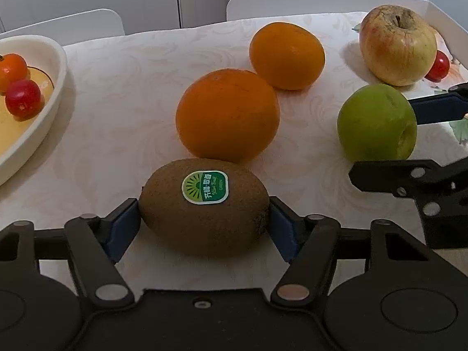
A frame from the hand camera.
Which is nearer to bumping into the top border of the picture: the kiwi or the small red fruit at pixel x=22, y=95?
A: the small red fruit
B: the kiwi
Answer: A
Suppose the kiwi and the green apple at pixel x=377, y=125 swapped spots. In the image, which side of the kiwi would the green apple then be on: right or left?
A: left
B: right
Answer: A
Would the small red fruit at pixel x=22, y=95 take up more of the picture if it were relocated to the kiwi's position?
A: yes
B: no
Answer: A
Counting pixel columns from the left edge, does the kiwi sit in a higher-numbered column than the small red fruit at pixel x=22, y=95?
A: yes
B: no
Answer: A
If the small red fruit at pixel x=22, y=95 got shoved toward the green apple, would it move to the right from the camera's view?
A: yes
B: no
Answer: A
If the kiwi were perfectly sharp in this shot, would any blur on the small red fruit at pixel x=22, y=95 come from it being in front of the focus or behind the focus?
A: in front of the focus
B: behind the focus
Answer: B
